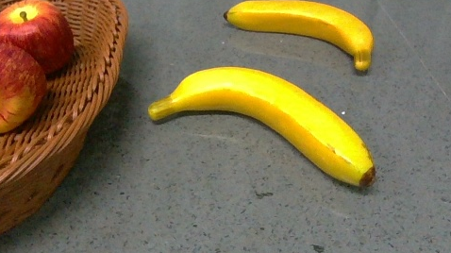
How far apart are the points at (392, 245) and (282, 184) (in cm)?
8.3
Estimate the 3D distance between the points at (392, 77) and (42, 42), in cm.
35.8
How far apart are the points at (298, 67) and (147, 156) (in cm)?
20.0
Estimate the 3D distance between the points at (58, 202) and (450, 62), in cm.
42.6
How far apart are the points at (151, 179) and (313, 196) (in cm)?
12.4
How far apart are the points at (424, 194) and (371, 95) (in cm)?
12.2
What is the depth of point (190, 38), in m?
0.475
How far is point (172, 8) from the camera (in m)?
0.550
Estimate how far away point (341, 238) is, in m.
0.244
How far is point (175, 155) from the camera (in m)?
0.306
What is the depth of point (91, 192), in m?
0.275
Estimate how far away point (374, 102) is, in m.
0.364
